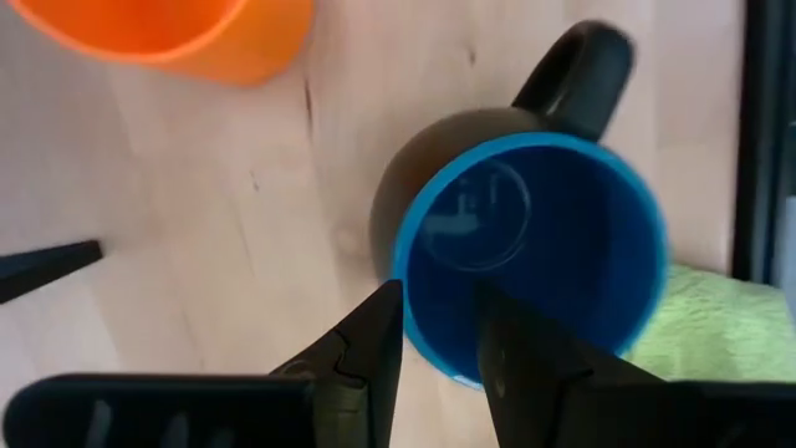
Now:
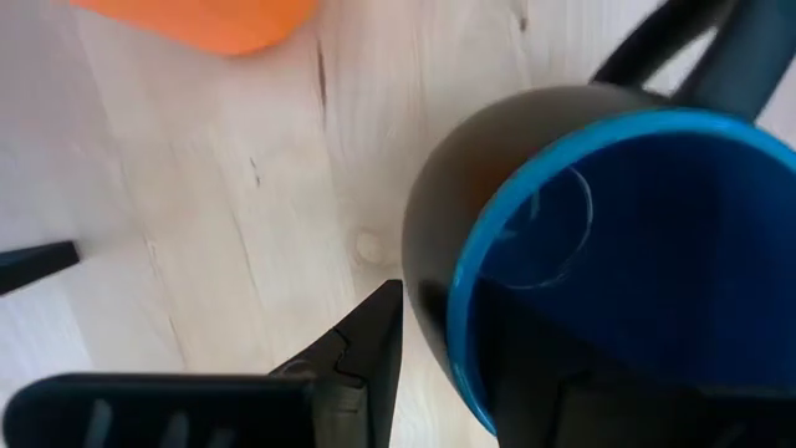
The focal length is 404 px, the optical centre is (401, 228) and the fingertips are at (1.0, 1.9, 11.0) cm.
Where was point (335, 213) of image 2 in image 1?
[320, 212]
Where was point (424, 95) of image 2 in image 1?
[392, 114]
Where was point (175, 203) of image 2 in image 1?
[186, 207]
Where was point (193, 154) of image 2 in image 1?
[201, 167]
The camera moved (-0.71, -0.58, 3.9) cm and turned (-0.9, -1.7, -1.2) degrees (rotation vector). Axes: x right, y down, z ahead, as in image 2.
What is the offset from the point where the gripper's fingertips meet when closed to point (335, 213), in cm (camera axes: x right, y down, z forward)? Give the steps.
In image 1: (320, 212)
Lens distortion: small
Corrected for the turn = (320, 212) rotated by (0.9, 1.7, 1.2) degrees = (333, 204)
Parallax in y = 204 - 213 = -9 px, too small to triangulate
Estimated depth ≈ 18.9 cm
Right of the camera = (x - centre x) * depth / focal length = (335 - 401) * 18.9 / 404 = -3.1 cm
Down from the camera = (y - centre y) * depth / focal length = (213 - 228) * 18.9 / 404 = -0.7 cm
Offset = (right, down, depth) - fingertips = (-3.1, -0.7, 18.9) - (1.0, 1.9, 11.0) = (-4.1, -2.6, 7.9) cm
Between the fingers? no
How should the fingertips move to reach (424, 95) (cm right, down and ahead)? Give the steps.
In image 1: (392, 114)
Lens distortion: small
Corrected for the turn = (392, 114) rotated by (0.9, 1.7, 1.2) degrees = (406, 107)
Parallax in x = 406 - 424 = -18 px
Pixels from centre = 406 - 401 = 5 px
Depth = (focal length * move right - pixels from centre * move ahead) / parallax = (404 * (-0.71) - 5 * 3.9) / (-18) = (-286.84 - 19.5) / (-18) = -306.34 / (-18) = 17.0 cm
Right of the camera = (x - centre x) * depth / focal length = (424 - 401) * 17.0 / 404 = 1.0 cm
Down from the camera = (y - centre y) * depth / focal length = (95 - 228) * 17.0 / 404 = -5.6 cm
Offset = (right, down, depth) - fingertips = (1.0, -5.6, 17.0) - (1.0, 1.9, 11.0) = (0.0, -7.5, 6.0) cm
Between the fingers? no
